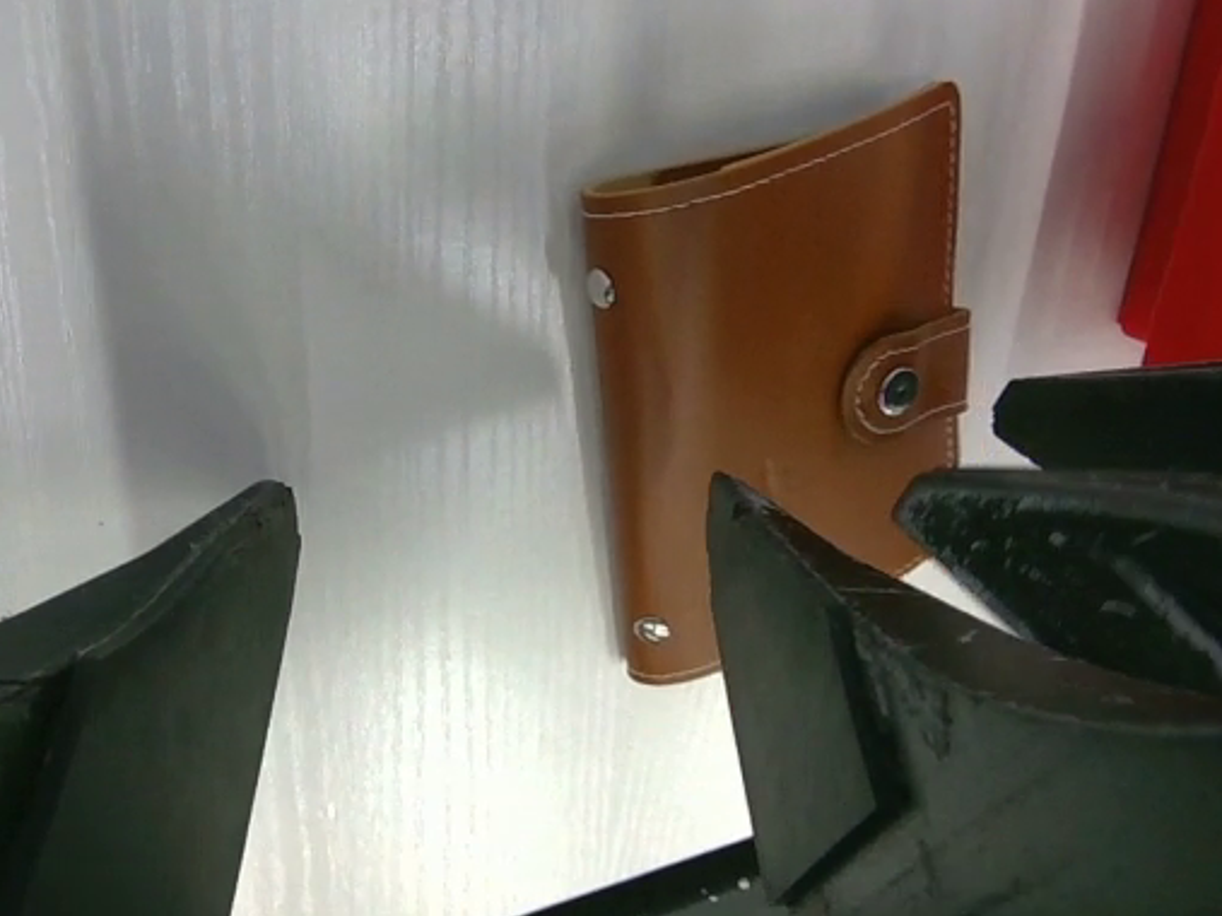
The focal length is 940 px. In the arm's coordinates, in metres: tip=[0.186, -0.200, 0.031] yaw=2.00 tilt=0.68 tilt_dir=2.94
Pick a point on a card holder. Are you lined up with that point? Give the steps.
Card holder: at (782, 331)
Spot straight below the gripper: (451, 458)
Gap right in the image ≈ 0.056 m
Gap up in the image ≈ 0.021 m
Image right, in the arm's axes = (cos(yaw), sin(yaw)) = (cos(2.00), sin(2.00)) = (-0.416, 0.909)
Image up, in the arm's axes = (-sin(yaw), cos(yaw)) = (-0.909, -0.416)
Move = gap right × image right + gap up × image up = 0.056 × (-0.416, 0.909) + 0.021 × (-0.909, -0.416) = (-0.042, 0.042) m
New position = tip + move = (0.186, -0.200) + (-0.042, 0.042) = (0.144, -0.158) m
Distance to move = √((-0.042)² + 0.042²) = 0.059 m
Lined up (within 0.02 m)? 0.059 ≥ 0.02, so no
